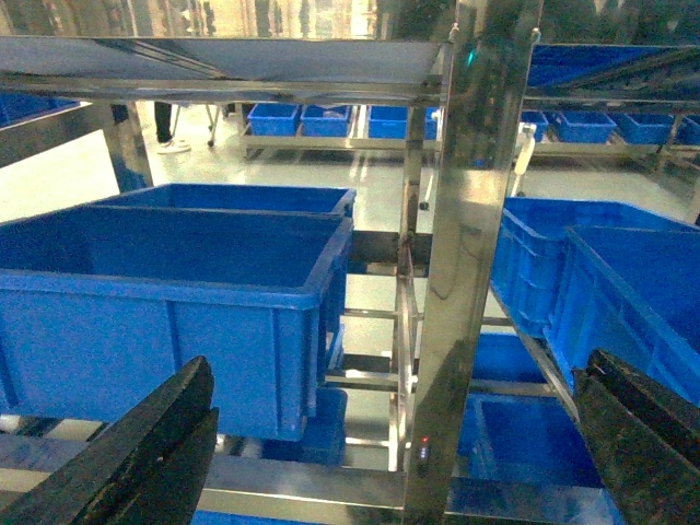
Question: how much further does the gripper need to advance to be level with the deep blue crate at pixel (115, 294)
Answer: 10.2 inches along the approach axis.

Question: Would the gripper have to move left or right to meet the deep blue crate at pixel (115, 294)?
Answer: It's left for the deep blue crate at pixel (115, 294).

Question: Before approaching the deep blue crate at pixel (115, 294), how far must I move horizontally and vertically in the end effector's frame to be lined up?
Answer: In gripper coordinates, pointing the fingers straight at the deep blue crate at pixel (115, 294) calls for a shift of 9.0 inches to the left and 5.9 inches down.

